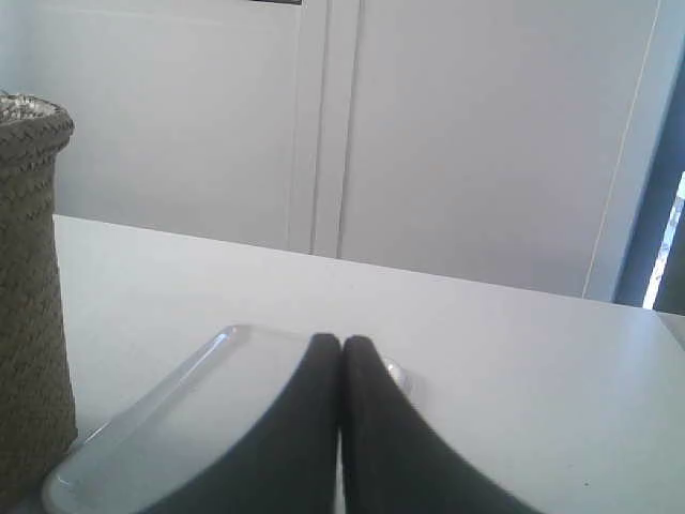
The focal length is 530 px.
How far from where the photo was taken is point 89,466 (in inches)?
14.72

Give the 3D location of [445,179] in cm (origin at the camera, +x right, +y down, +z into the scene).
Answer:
(18.9, -9.8, 95.8)

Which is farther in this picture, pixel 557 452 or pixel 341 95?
pixel 341 95

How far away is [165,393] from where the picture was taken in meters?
0.455

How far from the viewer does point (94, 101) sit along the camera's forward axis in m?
1.050

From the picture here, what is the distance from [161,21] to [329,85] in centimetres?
33.6

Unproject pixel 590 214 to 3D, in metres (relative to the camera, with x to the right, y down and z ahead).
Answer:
(0.432, -0.032, 0.923)

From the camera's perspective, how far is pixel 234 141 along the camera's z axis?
102.0cm

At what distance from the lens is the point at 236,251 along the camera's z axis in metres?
0.804

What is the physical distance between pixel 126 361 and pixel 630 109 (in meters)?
0.834

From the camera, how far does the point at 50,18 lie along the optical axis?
102.0 centimetres

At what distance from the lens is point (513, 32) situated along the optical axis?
2.890 feet

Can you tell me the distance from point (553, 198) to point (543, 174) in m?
0.048

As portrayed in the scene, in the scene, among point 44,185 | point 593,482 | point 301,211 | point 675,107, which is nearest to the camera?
point 44,185

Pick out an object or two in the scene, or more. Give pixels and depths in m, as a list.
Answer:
- white tray (171,428): 0.414 m
- straw basket (33,290): 0.319 m

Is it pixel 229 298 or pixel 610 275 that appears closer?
pixel 229 298

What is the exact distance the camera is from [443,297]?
0.680 m

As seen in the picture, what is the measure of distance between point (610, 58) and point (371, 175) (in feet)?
1.423
